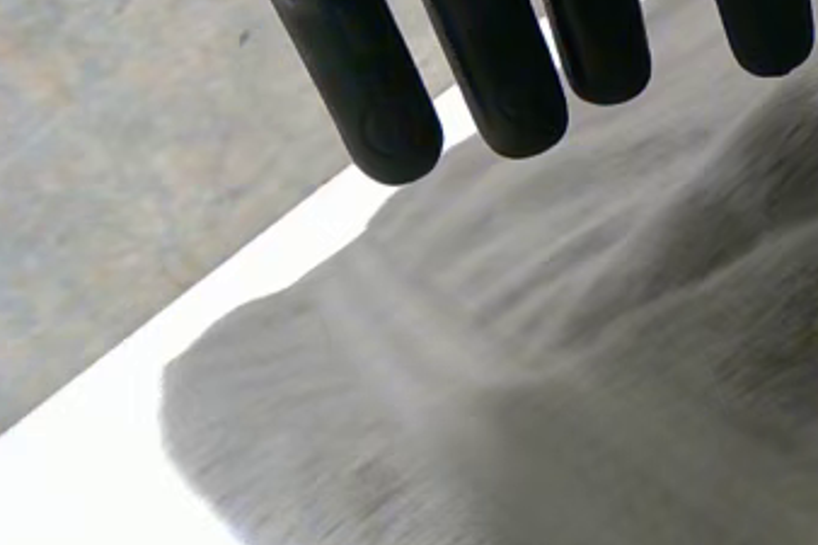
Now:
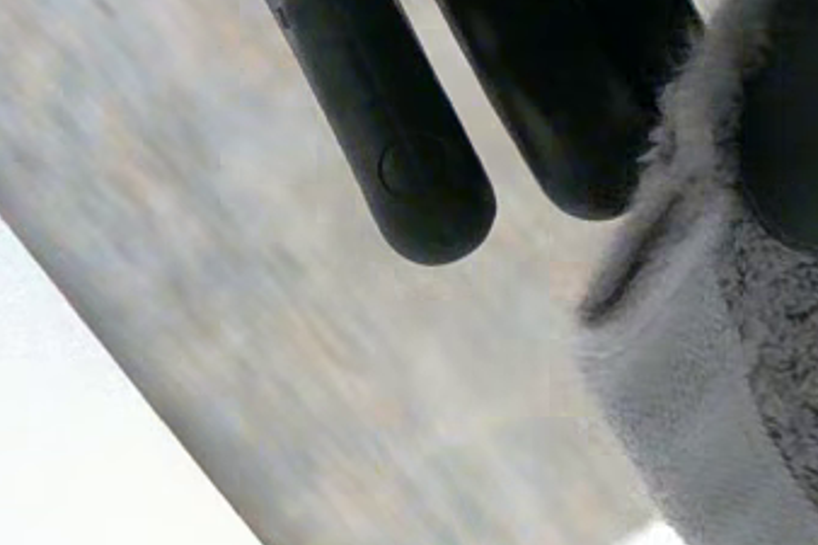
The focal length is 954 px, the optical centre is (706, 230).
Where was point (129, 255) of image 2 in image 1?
out of view
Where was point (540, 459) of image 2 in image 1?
out of view
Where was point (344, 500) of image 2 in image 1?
out of view
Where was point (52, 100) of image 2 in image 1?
out of view
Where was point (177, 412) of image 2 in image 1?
out of view
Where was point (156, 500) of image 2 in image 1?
out of view
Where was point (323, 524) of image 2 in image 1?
out of view
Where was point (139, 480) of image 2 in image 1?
out of view
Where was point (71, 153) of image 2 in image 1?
out of view
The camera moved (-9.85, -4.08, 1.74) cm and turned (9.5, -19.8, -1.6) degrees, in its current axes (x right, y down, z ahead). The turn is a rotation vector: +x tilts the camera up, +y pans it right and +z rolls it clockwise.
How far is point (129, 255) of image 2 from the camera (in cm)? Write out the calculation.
Match in image 1: out of view, so can't triangulate
Depth: about 58.7 cm
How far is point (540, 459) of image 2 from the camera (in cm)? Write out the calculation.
Match in image 1: out of view, so can't triangulate
Depth: about 62.3 cm
